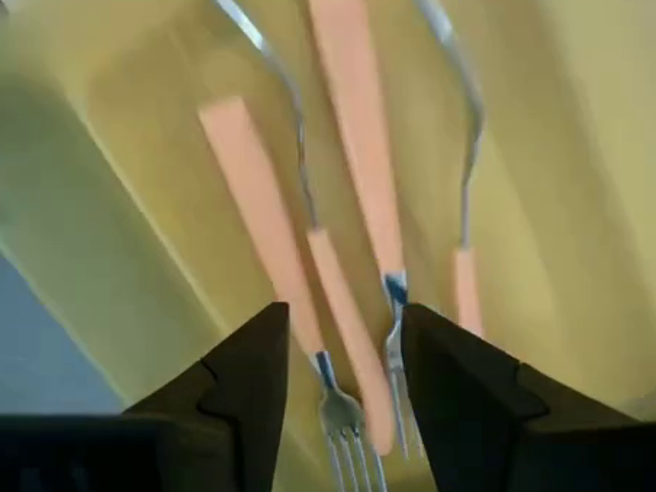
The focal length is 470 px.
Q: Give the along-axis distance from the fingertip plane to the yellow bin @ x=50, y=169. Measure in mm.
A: 93 millimeters
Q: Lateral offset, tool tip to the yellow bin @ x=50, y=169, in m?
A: left: 0.112 meters
